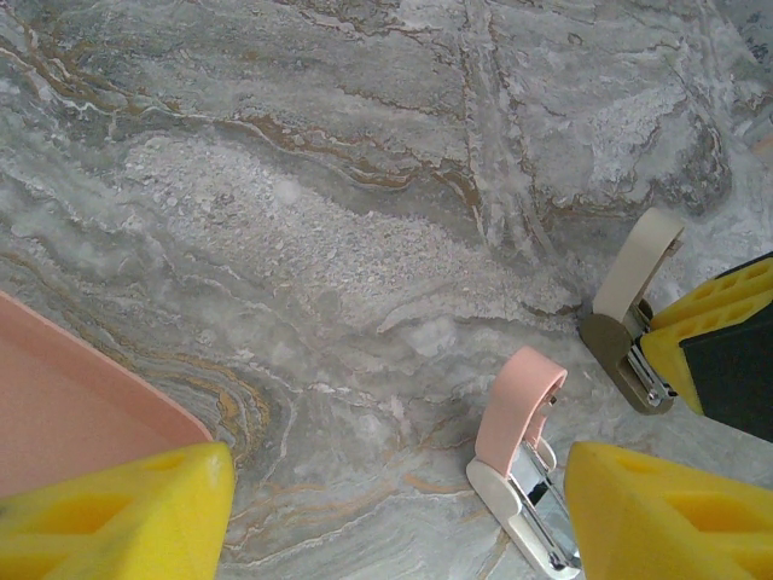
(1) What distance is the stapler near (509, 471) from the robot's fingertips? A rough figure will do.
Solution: 4 inches.
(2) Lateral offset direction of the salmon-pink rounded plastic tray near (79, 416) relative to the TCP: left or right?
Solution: Left.
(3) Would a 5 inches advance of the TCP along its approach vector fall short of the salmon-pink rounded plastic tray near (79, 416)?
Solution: No.
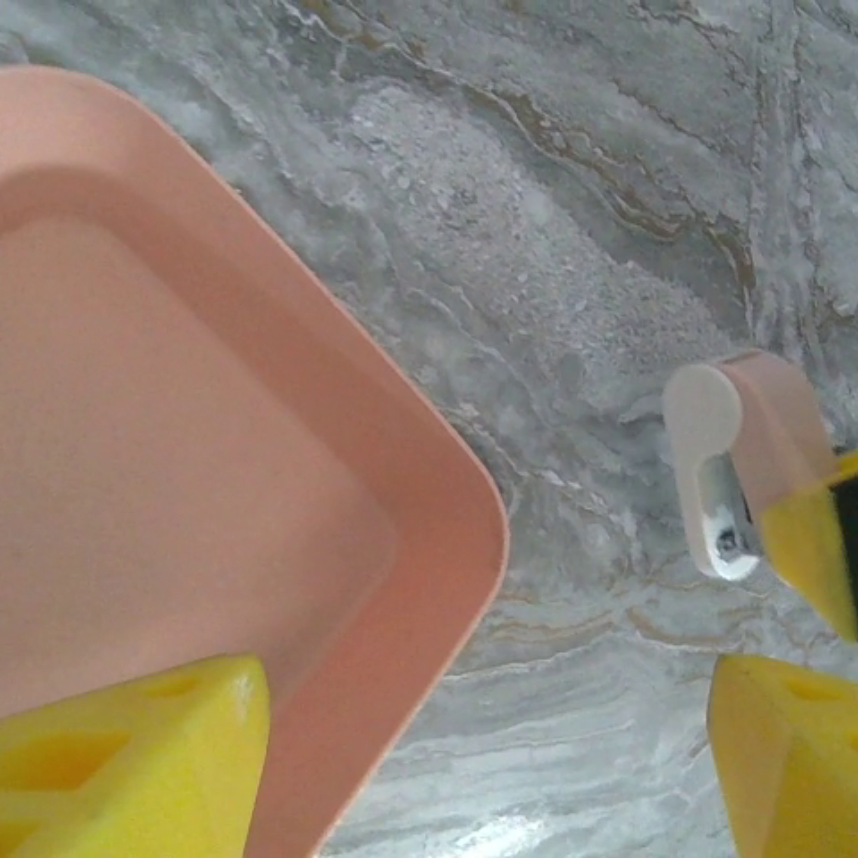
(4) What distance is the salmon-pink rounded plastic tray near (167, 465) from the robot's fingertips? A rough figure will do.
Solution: 4 inches.
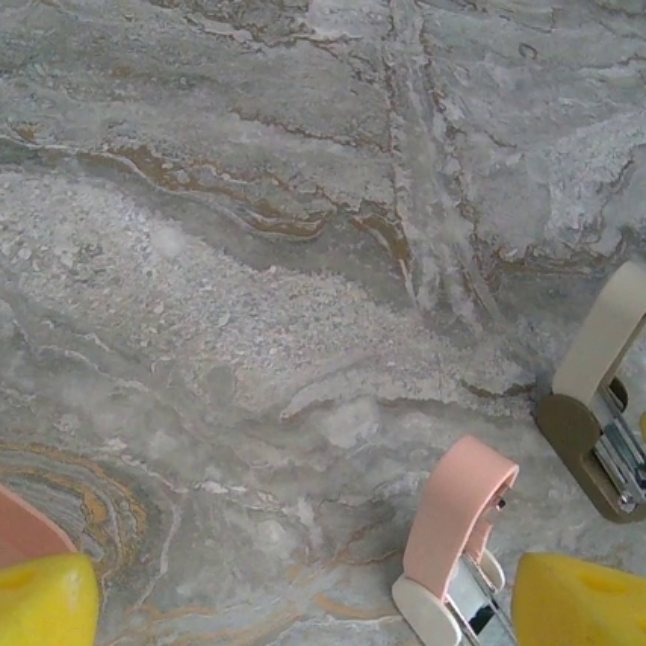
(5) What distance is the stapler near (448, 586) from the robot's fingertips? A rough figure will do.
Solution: 4 inches.
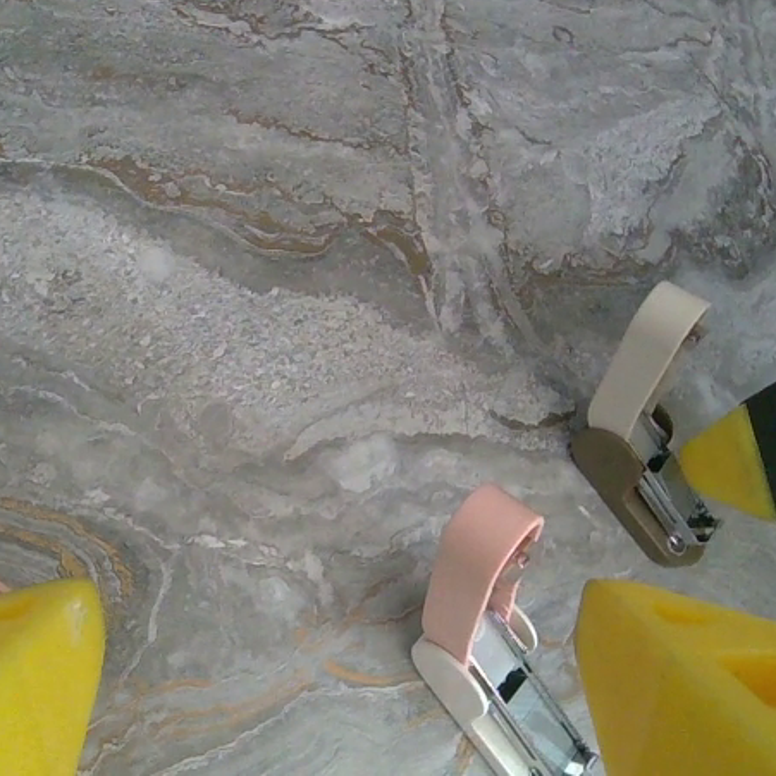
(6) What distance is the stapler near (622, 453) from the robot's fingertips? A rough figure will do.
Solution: 7 inches.
